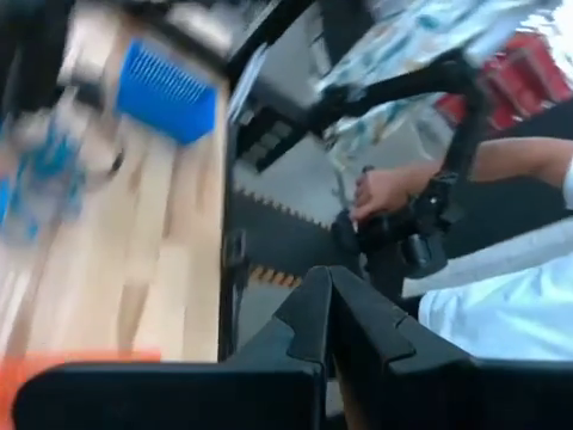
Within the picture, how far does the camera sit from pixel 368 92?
84.0 cm

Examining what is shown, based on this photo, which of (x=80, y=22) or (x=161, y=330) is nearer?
(x=161, y=330)

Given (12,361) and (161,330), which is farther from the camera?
(161,330)

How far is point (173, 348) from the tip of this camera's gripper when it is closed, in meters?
0.41

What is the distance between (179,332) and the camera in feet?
1.58

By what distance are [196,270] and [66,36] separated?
0.32 meters

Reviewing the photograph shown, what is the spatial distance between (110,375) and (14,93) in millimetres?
410

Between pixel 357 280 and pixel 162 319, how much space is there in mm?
430

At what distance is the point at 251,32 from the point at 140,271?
1.688 ft

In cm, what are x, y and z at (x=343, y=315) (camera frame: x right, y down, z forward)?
(1.3, 2.2, 8.5)

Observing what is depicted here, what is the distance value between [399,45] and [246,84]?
2571mm

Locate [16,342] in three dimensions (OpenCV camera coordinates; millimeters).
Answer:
(-254, 120, 365)

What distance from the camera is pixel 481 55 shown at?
7.495 ft

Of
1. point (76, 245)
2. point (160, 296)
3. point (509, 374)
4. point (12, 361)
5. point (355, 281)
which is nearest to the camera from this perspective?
point (509, 374)

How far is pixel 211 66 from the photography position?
0.80m

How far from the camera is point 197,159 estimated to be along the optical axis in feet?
2.14

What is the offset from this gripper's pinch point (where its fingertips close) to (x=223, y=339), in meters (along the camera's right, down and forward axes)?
(-0.097, 0.147, 0.409)

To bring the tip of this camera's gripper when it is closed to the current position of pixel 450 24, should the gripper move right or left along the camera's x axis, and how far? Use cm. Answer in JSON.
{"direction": "right", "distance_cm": 109.9}

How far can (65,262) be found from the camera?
43.1cm

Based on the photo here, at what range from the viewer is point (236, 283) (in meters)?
0.57

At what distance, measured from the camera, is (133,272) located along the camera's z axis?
47.9 cm

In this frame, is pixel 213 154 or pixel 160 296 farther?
pixel 213 154

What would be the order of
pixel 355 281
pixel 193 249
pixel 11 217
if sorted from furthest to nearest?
pixel 193 249 → pixel 11 217 → pixel 355 281

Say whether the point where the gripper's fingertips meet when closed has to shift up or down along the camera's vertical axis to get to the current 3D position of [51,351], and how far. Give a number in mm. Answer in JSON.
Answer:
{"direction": "down", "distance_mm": 114}

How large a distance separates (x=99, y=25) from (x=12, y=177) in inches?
13.72

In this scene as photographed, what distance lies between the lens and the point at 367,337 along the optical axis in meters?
0.07

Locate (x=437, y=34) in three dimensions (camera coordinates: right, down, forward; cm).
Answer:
(104.8, -125.4, 264.8)
